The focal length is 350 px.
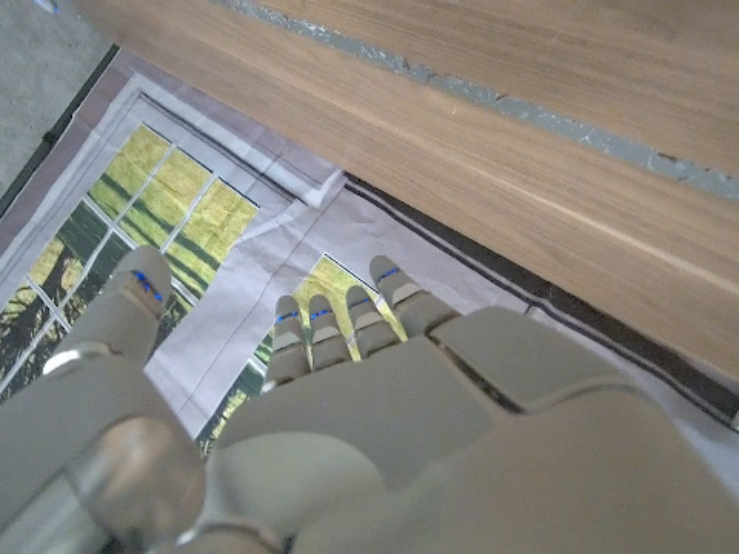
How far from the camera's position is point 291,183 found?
604 mm

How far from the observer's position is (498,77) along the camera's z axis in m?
0.273

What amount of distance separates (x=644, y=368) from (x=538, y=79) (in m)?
0.382

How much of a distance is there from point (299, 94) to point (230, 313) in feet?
1.070

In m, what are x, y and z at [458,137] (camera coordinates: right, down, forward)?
(0.083, -0.125, 0.357)

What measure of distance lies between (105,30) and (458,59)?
34.85 inches

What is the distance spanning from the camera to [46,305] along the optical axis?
60.9 centimetres

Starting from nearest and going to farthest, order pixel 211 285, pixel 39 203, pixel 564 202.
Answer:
pixel 564 202
pixel 211 285
pixel 39 203

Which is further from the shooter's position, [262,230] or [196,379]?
[262,230]

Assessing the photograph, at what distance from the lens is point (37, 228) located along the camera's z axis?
66.4 cm

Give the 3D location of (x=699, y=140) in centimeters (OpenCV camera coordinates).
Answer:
(19.1, -7.3, 23.6)

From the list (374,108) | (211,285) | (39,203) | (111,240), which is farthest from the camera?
(39,203)

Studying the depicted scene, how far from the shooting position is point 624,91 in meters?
0.234

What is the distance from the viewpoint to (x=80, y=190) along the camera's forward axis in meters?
0.672

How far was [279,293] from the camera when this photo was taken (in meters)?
0.543

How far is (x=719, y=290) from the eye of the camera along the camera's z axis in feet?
1.114

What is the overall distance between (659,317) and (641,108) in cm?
27.8

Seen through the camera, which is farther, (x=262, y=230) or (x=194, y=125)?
(x=194, y=125)

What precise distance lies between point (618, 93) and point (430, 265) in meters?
0.321

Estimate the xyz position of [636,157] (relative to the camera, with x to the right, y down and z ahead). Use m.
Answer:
(0.181, -0.075, 0.270)

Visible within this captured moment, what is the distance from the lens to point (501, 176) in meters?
0.369

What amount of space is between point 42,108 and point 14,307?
0.436 metres
